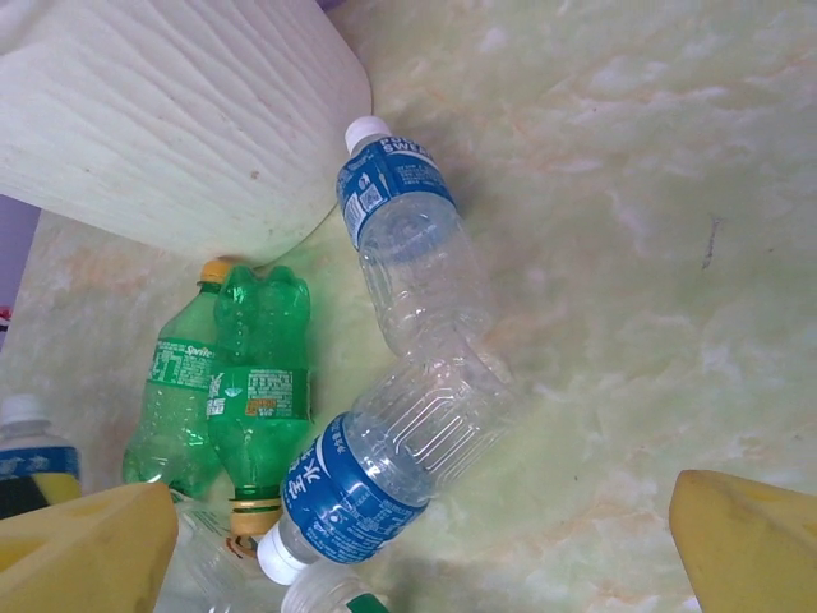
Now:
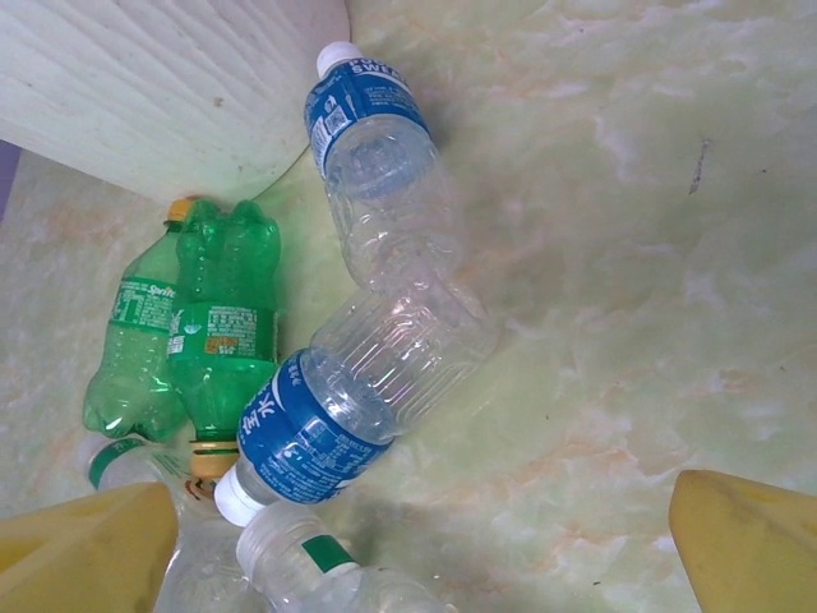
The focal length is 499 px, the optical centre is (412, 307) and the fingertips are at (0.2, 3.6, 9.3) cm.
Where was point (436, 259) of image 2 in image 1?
[467, 327]
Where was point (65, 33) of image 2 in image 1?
[124, 126]
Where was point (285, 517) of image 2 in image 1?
[328, 577]
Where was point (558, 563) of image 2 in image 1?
out of view
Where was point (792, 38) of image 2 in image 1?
[790, 128]
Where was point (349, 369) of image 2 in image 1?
[392, 439]
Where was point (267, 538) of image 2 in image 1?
[312, 598]
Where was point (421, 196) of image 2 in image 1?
[454, 272]
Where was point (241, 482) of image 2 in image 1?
[284, 541]
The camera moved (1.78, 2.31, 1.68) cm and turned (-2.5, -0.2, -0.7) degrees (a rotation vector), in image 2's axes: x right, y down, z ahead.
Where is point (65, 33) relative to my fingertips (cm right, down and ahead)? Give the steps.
In image 1: (124, 126)
Lens distortion: small
Corrected for the turn = (124, 126) rotated by (2.5, 0.2, 0.7) degrees = (124, 98)
Disparity in y = 98 - 33 = 65 px
Pixels from centre = 98 - 307 = -209 px
Depth = (focal length × move down - pixels from centre × move ahead) / disparity = (499 × 2.31 - (-209) × 1.68) / 65 = (1152.69 - (-351.12)) / 65 = 1503.81 / 65 = 23.1 cm
Right of the camera ≈ -16.3 cm
Down from the camera ≈ -12.8 cm
From the fingertips = (right, down, depth) - fingertips = (-16.3, -12.8, 23.1) - (0.2, 3.6, 9.3) = (-16.5, -16.4, 13.8) cm
Between the fingers? no
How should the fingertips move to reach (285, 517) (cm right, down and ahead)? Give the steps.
In image 1: (328, 577)
Lens distortion: small
Corrected for the turn = (328, 577) rotated by (2.5, 0.2, 0.7) degrees = (329, 548)
Disparity in x = 329 - 285 = 44 px
Pixels from centre = 329 - 412 = -83 px
Depth = (focal length × move right - pixels from centre × move ahead) / disparity = (499 × 1.78 - (-83) × 1.68) / 44 = (888.22 - (-139.44)) / 44 = 1027.66 / 44 = 23.4 cm
Right of the camera ≈ -6.0 cm
Down from the camera ≈ 10.0 cm
From the fingertips = (right, down, depth) - fingertips = (-6.0, 10.0, 23.4) - (0.2, 3.6, 9.3) = (-6.2, 6.4, 14.1) cm
Between the fingers? no
